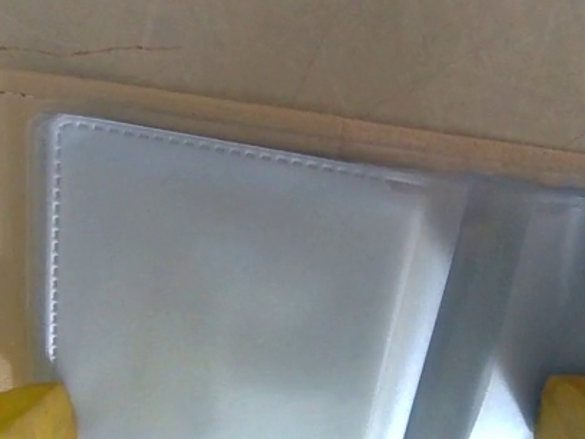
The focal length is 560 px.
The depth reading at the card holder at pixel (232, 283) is 8.9 cm.
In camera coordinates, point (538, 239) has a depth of 8.5 cm.
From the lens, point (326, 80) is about 8.4 cm away.
